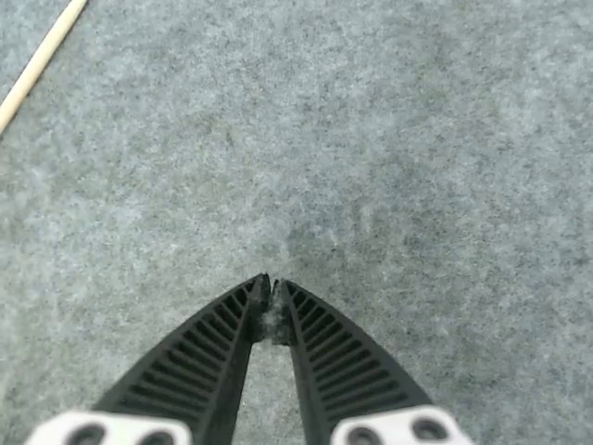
i need the depth for the spot at (444, 171)
Answer in centimetres.
16.5 cm
For this image, determine the depth of the chopstick @ (43, 61). Answer in centimetres.
19.4 cm
What depth would a depth sensor at the camera report for the spot at (382, 208)? Answer in centimetres.
16.4 cm
From where this photo was taken, how far away is the spot at (403, 177)? Answer in centimetres.
16.6 cm
I want the one farther from the camera, the spot at (51, 146) or the spot at (460, 377).
the spot at (51, 146)
Is the camera more than 10 cm away from the spot at (212, 279)?
yes
Depth to the spot at (45, 301), please. Answer in centimetres.
17.1 cm
Between the chopstick @ (43, 61) and the spot at (403, 177), how far is it? Answer in centimetres.
17.3 cm
